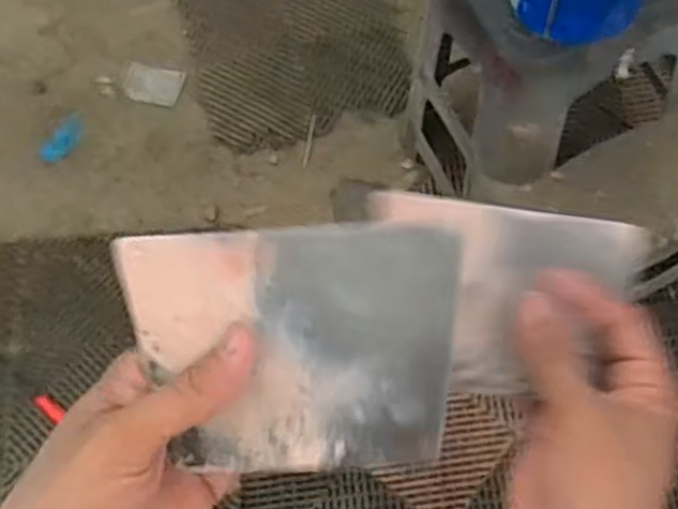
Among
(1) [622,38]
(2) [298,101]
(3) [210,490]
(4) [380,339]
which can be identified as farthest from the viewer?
(2) [298,101]

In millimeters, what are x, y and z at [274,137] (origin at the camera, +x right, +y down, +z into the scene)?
(-122, -225, 1611)

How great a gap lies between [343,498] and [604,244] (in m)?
1.08

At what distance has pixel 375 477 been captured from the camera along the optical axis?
143.3 centimetres

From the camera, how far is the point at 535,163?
118.3cm

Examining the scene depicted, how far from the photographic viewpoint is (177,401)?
33.9cm

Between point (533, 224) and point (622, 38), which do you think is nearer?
point (533, 224)

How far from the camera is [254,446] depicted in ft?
1.18

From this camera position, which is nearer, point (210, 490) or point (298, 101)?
point (210, 490)

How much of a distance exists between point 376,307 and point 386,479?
1142 mm

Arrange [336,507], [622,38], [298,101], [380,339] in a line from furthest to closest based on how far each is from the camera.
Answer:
1. [298,101]
2. [336,507]
3. [622,38]
4. [380,339]

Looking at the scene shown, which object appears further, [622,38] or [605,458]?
[622,38]

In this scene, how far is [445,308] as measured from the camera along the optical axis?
0.34 metres

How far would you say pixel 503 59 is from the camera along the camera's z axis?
0.97 m

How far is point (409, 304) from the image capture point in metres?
0.34

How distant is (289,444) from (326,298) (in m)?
0.06

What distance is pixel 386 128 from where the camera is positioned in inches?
61.05

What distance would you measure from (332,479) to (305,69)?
75.6cm

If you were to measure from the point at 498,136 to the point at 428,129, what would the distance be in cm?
31.6

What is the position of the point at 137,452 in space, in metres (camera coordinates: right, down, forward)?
(-0.077, 0.076, 0.334)

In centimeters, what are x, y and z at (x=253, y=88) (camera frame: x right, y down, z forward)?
(-16.6, -32.5, 163.4)

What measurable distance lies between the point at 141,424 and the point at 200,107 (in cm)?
140.1

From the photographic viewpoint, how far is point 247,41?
170.2 centimetres
